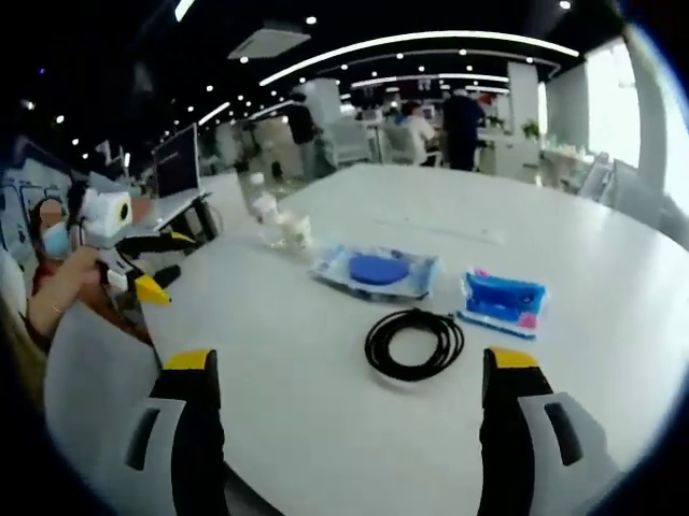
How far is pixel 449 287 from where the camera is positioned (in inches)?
13.36

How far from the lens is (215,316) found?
34.8 cm

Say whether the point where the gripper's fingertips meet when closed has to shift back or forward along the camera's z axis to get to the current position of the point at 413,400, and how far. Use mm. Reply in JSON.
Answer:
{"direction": "forward", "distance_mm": 76}

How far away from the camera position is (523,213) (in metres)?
0.513

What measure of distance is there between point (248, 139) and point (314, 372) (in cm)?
539.1

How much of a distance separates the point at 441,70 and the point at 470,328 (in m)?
5.723

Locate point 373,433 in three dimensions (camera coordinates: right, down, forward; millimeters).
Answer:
(24, 184, 177)

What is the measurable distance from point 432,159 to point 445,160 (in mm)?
226

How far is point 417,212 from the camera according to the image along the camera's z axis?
0.583m

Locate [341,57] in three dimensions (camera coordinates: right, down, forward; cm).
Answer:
(-16.2, -428.6, 362.3)

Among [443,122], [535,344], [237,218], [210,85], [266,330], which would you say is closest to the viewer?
[535,344]

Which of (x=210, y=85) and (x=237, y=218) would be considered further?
(x=210, y=85)

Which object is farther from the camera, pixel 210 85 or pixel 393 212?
pixel 210 85

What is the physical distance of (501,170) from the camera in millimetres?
2349

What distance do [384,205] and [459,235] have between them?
0.250 m

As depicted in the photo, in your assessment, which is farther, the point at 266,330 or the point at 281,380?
the point at 266,330

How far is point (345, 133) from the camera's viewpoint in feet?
8.927

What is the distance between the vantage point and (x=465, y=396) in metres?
0.192

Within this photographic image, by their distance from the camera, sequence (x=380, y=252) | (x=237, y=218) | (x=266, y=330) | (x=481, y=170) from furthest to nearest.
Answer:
(x=481, y=170) → (x=237, y=218) → (x=380, y=252) → (x=266, y=330)

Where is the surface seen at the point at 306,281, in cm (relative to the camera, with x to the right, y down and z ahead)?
(-7.7, 5.0, 40.5)

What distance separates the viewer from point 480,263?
37.4cm

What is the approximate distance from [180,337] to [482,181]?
106.0cm

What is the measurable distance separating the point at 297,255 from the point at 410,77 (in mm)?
3137

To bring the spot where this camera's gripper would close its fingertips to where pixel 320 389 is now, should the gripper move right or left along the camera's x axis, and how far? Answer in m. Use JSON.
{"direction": "left", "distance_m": 0.045}

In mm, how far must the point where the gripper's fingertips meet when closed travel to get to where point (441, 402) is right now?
153

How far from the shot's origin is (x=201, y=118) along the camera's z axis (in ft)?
12.481

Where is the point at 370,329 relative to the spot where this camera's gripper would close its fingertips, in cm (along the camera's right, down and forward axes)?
(1.6, 4.2, 15.1)
